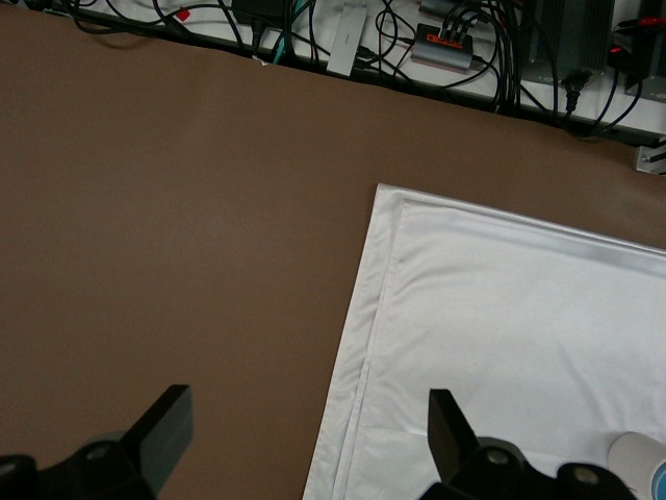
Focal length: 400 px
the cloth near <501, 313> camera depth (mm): 630
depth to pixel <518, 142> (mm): 649
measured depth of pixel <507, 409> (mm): 622
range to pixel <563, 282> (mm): 636
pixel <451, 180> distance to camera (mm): 641
